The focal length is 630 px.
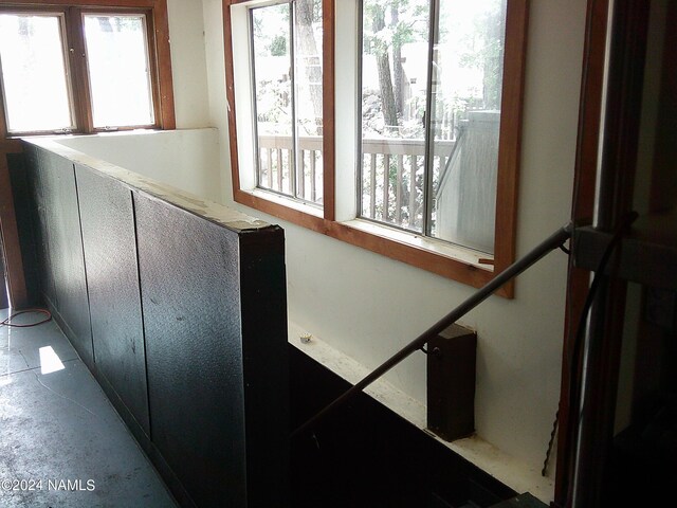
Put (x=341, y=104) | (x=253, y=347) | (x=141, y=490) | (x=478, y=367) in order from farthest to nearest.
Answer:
(x=341, y=104) → (x=478, y=367) → (x=141, y=490) → (x=253, y=347)

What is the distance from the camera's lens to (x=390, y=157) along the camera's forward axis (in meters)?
3.28

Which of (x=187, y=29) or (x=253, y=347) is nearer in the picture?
(x=253, y=347)

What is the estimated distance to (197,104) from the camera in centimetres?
488

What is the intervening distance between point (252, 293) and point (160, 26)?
3852 millimetres

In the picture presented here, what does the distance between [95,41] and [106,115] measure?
0.51 m

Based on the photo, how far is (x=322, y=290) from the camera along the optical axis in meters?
3.81

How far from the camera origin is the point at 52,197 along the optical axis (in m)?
3.19

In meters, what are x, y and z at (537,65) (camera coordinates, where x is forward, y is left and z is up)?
(2.19, -0.69, 0.65)

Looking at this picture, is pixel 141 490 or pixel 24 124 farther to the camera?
pixel 24 124

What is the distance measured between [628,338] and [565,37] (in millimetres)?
1452

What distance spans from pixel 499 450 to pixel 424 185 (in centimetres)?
123

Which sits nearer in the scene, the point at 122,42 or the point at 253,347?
the point at 253,347

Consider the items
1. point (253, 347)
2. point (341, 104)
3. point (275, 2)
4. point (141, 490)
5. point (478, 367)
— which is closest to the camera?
point (253, 347)

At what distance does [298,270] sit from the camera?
160 inches

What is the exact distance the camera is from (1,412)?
2488mm

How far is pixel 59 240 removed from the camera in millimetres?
3150

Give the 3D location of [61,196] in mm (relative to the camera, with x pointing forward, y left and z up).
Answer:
(2928, 1277, 266)

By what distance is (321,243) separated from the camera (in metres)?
3.75

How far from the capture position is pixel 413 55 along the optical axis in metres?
2.99

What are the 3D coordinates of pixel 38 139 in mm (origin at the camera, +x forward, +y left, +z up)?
(4020, 1901, 728)

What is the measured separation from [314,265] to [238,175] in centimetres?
121

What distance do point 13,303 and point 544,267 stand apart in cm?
330
